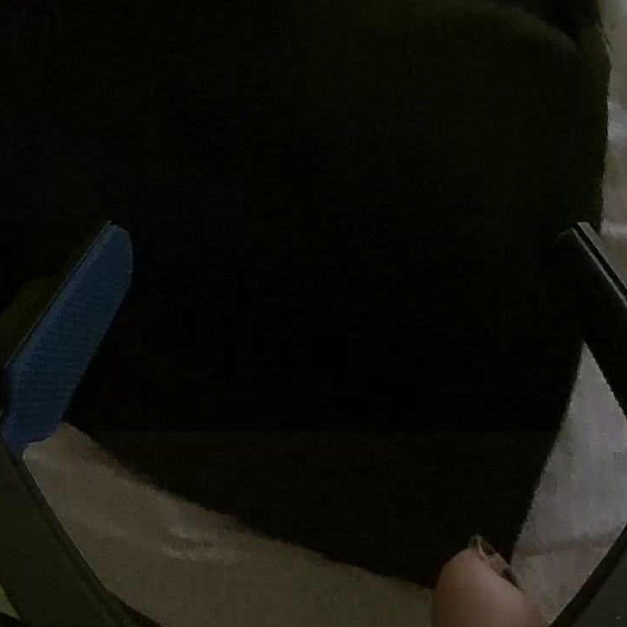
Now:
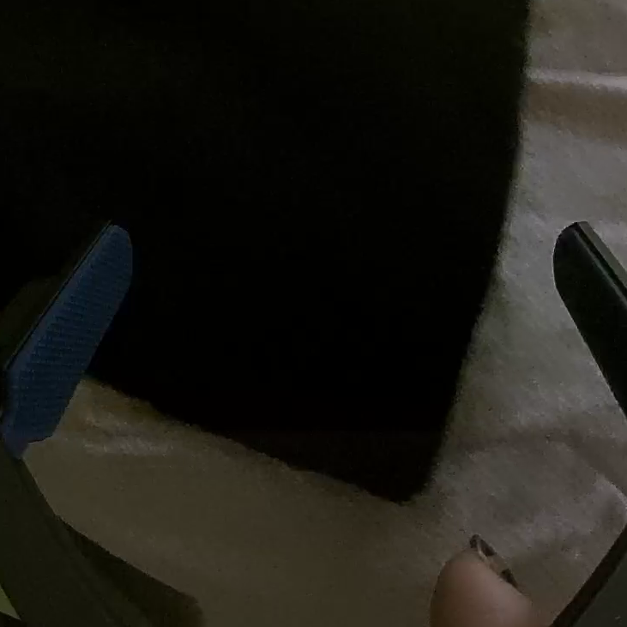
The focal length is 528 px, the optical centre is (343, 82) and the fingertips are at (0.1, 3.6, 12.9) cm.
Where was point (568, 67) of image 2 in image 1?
out of view
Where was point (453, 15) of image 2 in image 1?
[537, 170]
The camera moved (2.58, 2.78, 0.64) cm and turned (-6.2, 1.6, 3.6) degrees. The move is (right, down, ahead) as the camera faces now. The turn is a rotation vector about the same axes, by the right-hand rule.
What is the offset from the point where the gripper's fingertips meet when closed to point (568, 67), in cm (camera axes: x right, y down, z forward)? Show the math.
In image 1: out of view, so can't triangulate
Depth ≈ 15.8 cm
Right of the camera ≈ 7.2 cm
Down from the camera ≈ -0.5 cm
From the fingertips = (right, down, depth) − fingertips = (7.2, -0.5, 15.8) − (0.1, 3.6, 12.9) = (7.1, -4.1, 2.9) cm
Between the fingers? no
